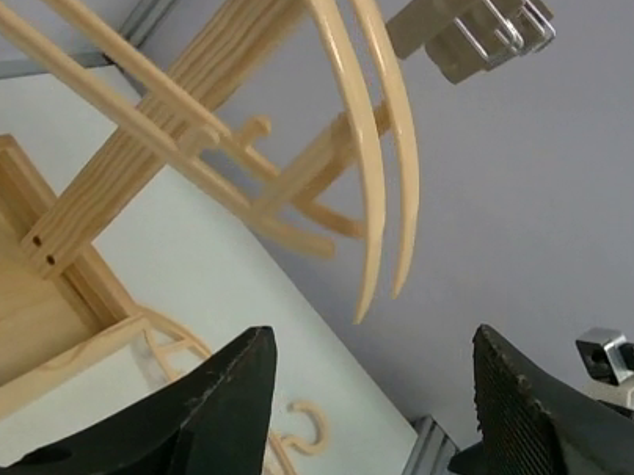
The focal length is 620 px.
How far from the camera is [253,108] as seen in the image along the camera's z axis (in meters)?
0.914

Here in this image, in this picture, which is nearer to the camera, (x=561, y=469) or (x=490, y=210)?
(x=561, y=469)

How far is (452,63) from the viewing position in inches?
13.56

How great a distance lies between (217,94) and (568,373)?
643 millimetres

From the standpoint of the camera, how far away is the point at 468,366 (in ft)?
2.979

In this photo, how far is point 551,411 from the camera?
0.088m

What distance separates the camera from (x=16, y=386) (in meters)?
0.500

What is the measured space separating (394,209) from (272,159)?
206mm

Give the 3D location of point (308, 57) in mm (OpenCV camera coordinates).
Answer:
(-11, -247, 854)

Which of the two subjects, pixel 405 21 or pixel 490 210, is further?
pixel 490 210

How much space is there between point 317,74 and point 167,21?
246mm

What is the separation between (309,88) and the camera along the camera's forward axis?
0.868 m

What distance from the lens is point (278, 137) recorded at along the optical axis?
912 mm

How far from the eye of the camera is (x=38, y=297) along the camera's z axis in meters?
0.610

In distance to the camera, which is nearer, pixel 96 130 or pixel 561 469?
pixel 561 469

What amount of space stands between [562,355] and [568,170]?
268 millimetres

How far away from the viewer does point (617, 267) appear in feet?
2.525

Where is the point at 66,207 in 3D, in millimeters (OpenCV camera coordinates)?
(-232, -27, 588)

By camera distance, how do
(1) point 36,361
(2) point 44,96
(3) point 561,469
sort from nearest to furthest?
(3) point 561,469 → (1) point 36,361 → (2) point 44,96

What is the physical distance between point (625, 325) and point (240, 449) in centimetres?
80.5

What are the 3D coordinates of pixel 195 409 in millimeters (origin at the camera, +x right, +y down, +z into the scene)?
(-18, 26, 93)

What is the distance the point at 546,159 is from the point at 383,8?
285mm

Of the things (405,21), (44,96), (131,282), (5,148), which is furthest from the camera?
(44,96)
